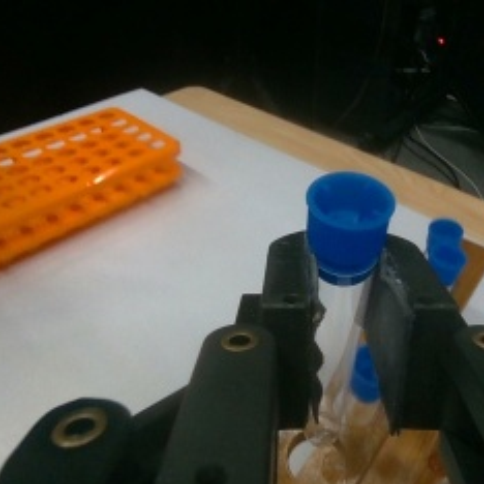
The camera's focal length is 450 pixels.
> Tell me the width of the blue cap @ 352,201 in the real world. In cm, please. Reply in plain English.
The real width of the blue cap @ 352,201 is roughly 1.3 cm.
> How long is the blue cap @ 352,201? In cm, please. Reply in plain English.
At its longest, the blue cap @ 352,201 measures roughly 1.9 cm.
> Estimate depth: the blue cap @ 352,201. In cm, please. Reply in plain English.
The blue cap @ 352,201 is at a depth of 7.6 cm.
